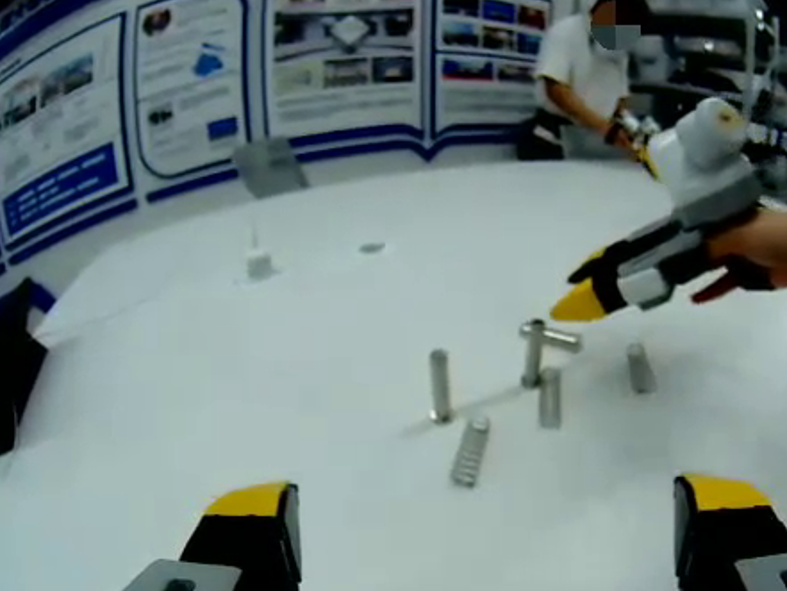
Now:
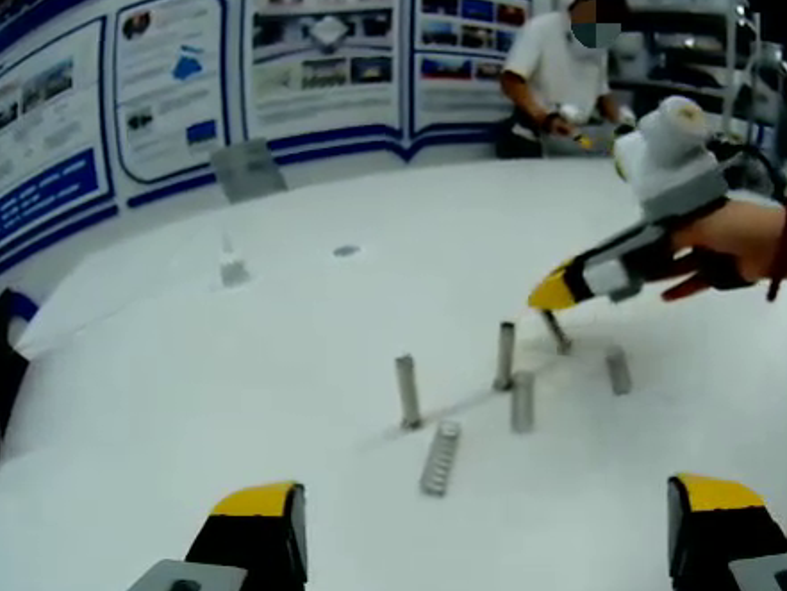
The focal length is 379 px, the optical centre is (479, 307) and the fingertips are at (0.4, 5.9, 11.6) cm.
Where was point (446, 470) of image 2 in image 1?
[476, 462]
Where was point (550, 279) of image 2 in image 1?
[579, 285]
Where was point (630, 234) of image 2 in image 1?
[660, 236]
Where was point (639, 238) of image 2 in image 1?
[675, 244]
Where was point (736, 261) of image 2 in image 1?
[769, 272]
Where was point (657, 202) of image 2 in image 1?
[693, 208]
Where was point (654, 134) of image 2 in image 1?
[691, 138]
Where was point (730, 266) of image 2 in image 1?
[763, 276]
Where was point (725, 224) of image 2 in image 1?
[761, 234]
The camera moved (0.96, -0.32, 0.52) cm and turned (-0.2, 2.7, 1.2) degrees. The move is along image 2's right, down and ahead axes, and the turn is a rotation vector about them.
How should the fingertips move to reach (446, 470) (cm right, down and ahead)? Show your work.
Same point in image 1: (476, 462)
Lens distortion: too large to triangulate
Depth ≈ 22.5 cm
Right of the camera ≈ -2.1 cm
Down from the camera ≈ 10.4 cm
Offset = (right, down, depth) - fingertips = (-2.1, 10.4, 22.5) - (0.4, 5.9, 11.6) = (-2.5, 4.5, 10.9) cm
Between the fingers? no
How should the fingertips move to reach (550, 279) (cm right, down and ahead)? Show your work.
Same point in image 1: (579, 285)
Lens distortion: too large to triangulate
Depth ≈ 29.1 cm
Right of the camera ≈ 5.6 cm
Down from the camera ≈ -2.2 cm
Offset = (right, down, depth) - fingertips = (5.6, -2.2, 29.1) - (0.4, 5.9, 11.6) = (5.2, -8.1, 17.5) cm
Between the fingers? no
